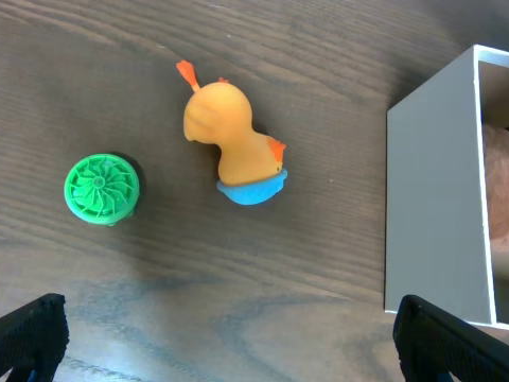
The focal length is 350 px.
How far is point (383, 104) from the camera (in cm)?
33.4
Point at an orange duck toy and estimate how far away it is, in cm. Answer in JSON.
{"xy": [217, 115], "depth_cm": 25.0}
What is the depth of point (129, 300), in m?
0.254
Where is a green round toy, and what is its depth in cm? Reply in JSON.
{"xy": [102, 179], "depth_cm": 24.4}
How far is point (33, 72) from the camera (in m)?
0.284
